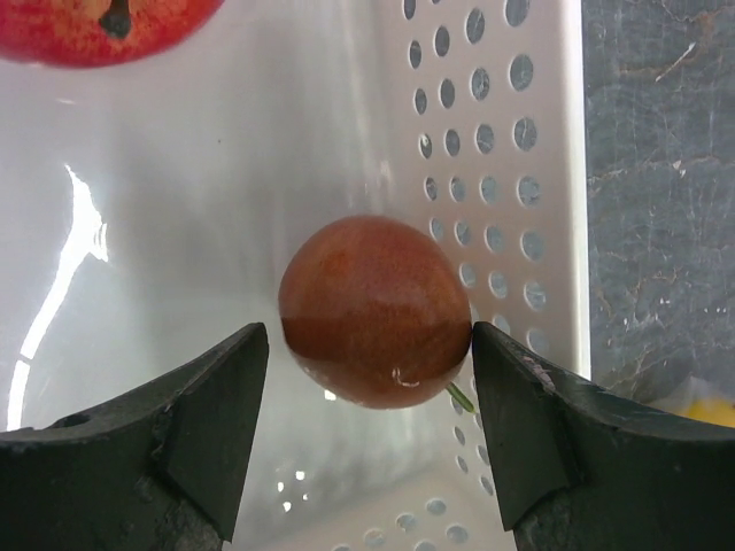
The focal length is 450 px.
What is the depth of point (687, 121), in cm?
24.2
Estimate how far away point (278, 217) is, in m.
0.161
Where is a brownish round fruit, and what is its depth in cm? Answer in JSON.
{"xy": [373, 304], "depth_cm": 12.5}
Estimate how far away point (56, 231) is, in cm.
13.4
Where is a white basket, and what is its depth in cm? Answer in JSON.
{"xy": [175, 172], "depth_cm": 14.5}
